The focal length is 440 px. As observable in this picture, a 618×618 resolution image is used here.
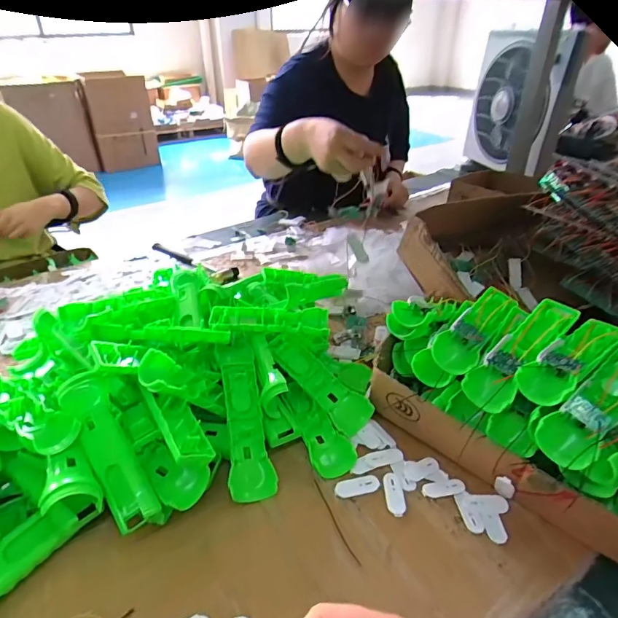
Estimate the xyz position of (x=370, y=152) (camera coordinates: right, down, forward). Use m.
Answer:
(0.093, -0.236, 0.668)

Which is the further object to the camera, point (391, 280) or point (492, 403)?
point (391, 280)

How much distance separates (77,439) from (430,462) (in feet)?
1.262

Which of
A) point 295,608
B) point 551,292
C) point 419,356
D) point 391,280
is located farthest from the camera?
point 391,280

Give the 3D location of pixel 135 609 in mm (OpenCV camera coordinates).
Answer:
(-156, 269, 396)

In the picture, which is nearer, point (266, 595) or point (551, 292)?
point (266, 595)

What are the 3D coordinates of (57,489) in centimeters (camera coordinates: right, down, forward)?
(-22.6, 16.3, 39.9)

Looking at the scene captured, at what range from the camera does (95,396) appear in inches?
18.08

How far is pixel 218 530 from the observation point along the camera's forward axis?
458 mm

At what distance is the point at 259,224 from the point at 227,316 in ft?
1.869

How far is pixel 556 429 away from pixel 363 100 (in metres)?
0.932

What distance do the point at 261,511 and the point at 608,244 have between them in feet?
2.046

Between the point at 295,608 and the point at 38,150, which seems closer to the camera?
the point at 295,608

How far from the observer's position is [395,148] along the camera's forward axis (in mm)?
1217

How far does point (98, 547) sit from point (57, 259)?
846 mm

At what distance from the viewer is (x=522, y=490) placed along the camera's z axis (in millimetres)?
463

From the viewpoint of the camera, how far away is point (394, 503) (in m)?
0.470

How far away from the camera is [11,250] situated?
107.0 cm

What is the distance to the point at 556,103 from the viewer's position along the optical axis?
1110 millimetres

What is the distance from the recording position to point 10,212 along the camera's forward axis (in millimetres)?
954

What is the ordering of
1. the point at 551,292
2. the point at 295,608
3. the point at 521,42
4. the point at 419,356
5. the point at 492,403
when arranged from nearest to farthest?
the point at 295,608 → the point at 492,403 → the point at 419,356 → the point at 551,292 → the point at 521,42

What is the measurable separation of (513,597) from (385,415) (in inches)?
8.75

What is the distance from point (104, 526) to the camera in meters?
0.455
